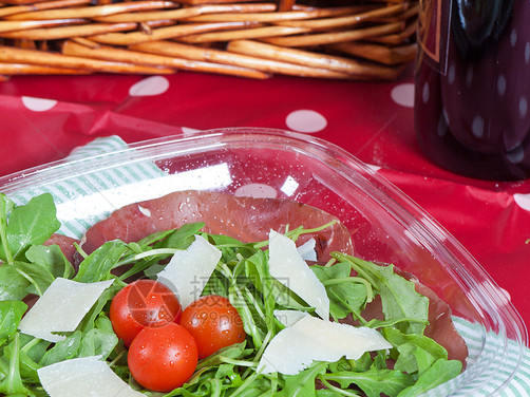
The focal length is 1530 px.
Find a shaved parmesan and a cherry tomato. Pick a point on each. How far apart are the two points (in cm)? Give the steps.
Shaved parmesan: at (317, 344), depth ~ 58.8 cm
Cherry tomato: at (163, 357), depth ~ 57.6 cm
Offset in the image plane ~ 5.9 cm
Depth offset = 58.8 - 57.6 = 1.2 cm
Total distance = sqrt(offset in the image plane**2 + depth offset**2) = sqrt(5.9**2 + 1.2**2) = 6.0 cm
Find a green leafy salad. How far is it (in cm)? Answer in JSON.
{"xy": [215, 380], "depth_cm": 57.7}
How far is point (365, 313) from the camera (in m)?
0.63
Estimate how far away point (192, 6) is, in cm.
79.6
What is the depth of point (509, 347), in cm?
59.9
